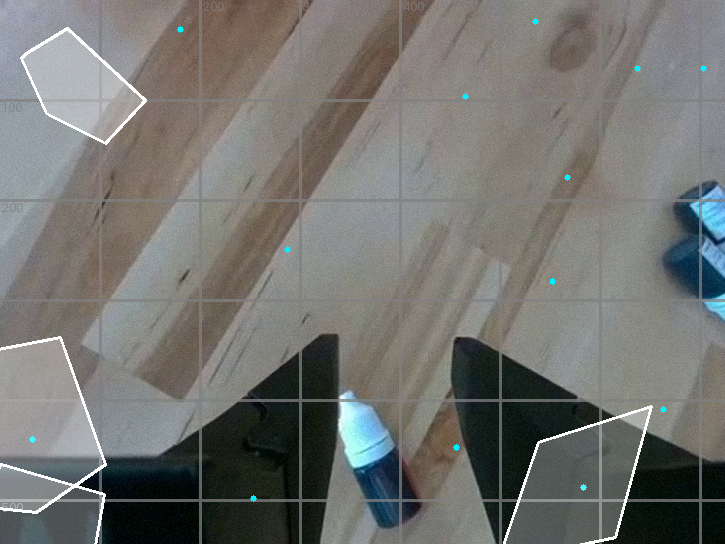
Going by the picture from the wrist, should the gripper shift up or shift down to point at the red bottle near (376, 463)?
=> Down
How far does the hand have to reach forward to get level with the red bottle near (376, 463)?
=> 4.6 centimetres
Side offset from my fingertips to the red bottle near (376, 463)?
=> Left by 0.4 centimetres
